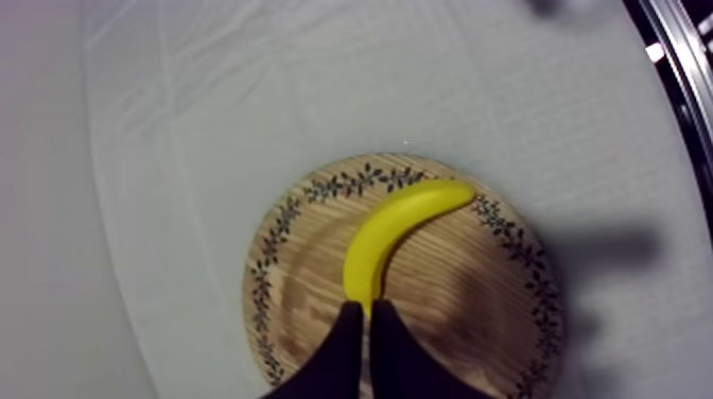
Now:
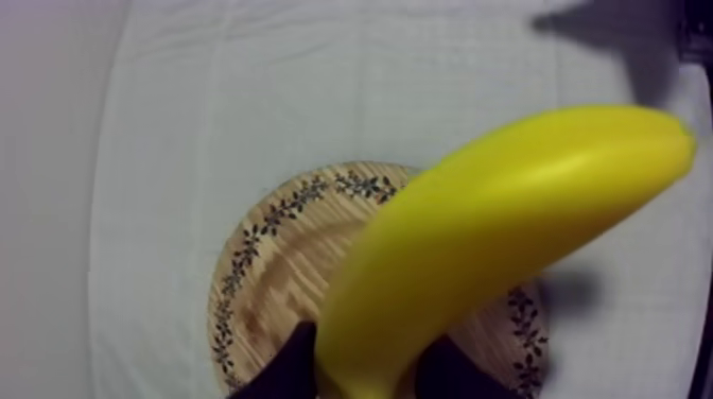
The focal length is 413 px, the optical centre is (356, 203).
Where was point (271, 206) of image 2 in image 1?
[263, 239]
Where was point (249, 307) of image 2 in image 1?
[284, 333]
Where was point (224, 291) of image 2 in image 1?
[258, 329]
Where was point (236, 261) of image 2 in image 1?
[256, 299]
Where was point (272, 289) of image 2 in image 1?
[295, 309]
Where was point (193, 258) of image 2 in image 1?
[224, 312]
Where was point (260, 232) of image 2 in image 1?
[265, 265]
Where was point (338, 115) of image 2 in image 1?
[287, 138]
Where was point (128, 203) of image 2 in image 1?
[154, 289]
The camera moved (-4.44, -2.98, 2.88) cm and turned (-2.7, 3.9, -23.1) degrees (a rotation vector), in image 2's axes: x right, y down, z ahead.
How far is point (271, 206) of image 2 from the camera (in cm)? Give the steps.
In image 1: (263, 239)
Lens distortion: small
With the camera's turn undone = (263, 239) rotated by (2.7, -3.9, 23.1) degrees = (231, 175)
Parallax in x = 231 − 271 = -40 px
Pixels from centre = 231 − 356 = -125 px
Depth = (focal length × move right − pixels from centre × move ahead) / parallax = (413 × (-4.44) − (-125) × 2.88) / (-40) = (-1833.72 − (-360)) / (-40) = -1473.72 / (-40) = 36.8 cm
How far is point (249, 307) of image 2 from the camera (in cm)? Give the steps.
In image 1: (284, 333)
Lens distortion: small
With the camera's turn undone = (284, 333) rotated by (2.7, -3.9, 23.1) degrees = (214, 270)
Parallax in y = 270 − 307 = -37 px
Pixels from centre = 270 − 203 = 67 px
Depth = (focal length × move down − pixels from centre × move ahead) / parallax = (413 × (-2.98) − 67 × 2.88) / (-37) = (-1230.74 − 192.96) / (-37) = -1423.7 / (-37) = 38.5 cm
